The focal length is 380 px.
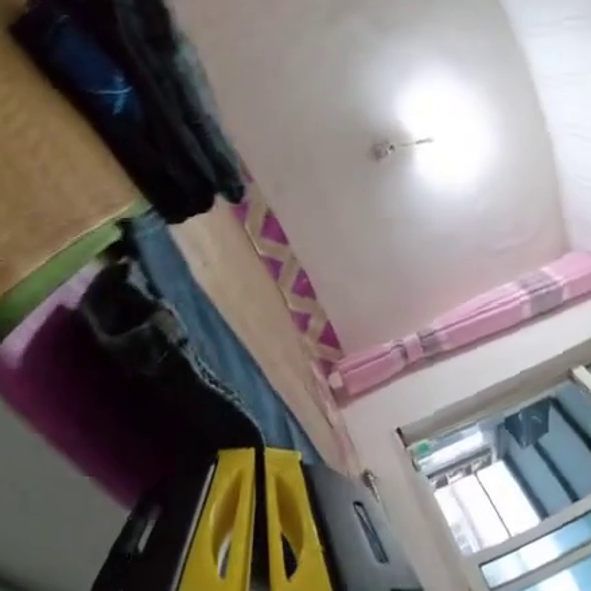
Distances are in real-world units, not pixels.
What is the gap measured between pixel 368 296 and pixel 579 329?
180.6cm

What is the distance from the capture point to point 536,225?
3.219 metres

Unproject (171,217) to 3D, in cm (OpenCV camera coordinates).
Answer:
(-20.4, -14.1, 64.4)

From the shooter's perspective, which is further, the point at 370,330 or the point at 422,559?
the point at 370,330

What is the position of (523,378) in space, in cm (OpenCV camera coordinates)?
(176.6, 50.9, 264.2)

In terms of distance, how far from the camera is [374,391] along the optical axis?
3.050 metres

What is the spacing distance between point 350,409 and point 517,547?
5.409ft

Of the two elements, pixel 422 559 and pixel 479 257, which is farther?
pixel 479 257

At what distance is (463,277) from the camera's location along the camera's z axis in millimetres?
3288

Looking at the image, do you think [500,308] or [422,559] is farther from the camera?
[500,308]

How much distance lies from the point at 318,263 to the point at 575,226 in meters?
2.483

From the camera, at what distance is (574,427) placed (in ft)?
13.021

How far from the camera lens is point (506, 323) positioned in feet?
10.022

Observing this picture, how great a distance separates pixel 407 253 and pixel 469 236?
58.4 cm

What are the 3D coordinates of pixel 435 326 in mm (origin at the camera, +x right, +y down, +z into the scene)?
(1175, 207, 3148)

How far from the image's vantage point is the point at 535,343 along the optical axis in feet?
9.183

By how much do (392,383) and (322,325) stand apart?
755 mm

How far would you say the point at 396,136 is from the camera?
9.180 feet

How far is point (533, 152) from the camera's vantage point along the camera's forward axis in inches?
116.54

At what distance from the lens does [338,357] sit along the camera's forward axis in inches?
132.71

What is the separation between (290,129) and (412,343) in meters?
1.849
